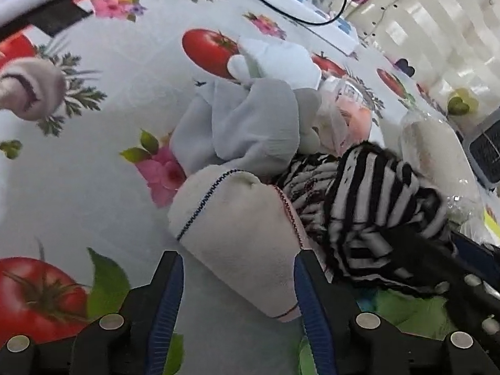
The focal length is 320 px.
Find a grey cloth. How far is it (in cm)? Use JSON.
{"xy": [250, 126], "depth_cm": 17.2}
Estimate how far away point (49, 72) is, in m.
0.174
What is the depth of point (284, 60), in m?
0.229
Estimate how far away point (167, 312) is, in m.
0.090
